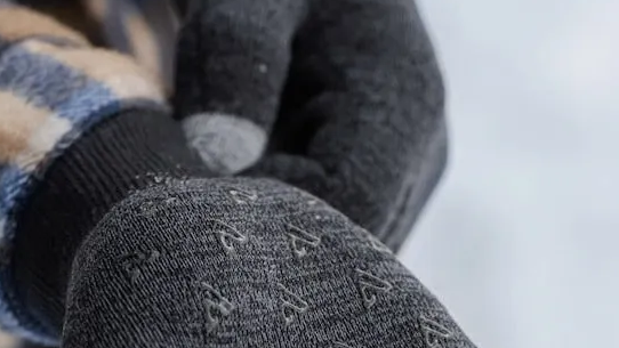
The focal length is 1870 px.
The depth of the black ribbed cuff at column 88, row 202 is forty-nine centimetres.
